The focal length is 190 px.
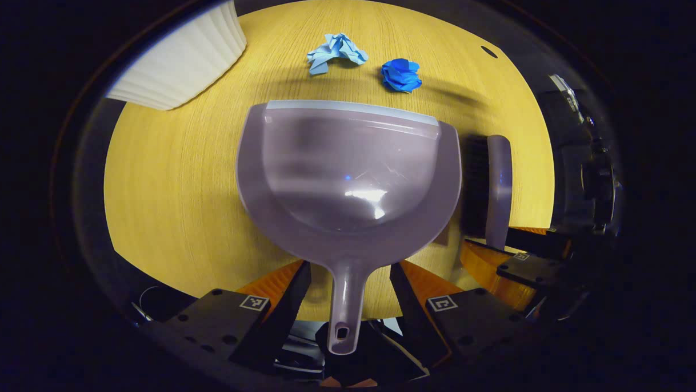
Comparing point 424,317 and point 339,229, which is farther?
point 339,229

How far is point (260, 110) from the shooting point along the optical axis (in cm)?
14.1

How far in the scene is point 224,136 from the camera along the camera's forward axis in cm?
16.7

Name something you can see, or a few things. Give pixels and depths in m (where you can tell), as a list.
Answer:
- white ribbed garbage bin [177,58]
- wooden desktop [171,206]
- grey-lilac dustpan [350,172]: 0.159 m

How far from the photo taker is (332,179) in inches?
6.25

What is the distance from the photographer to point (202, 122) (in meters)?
0.160

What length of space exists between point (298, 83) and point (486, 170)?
0.269 meters

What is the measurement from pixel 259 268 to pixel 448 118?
0.310 metres

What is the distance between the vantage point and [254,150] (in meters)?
0.142

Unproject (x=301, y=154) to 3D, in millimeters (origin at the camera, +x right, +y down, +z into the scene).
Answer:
(-41, -42, 155)

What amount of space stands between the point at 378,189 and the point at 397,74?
145 mm

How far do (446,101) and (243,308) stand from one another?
0.985 feet

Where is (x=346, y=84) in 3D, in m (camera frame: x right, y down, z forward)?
(-0.002, -0.146, 0.176)

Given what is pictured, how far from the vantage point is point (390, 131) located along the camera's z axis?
0.153 meters

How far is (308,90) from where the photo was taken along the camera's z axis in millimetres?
173

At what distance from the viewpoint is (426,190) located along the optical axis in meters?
0.156

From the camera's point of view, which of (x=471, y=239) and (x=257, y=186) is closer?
(x=257, y=186)
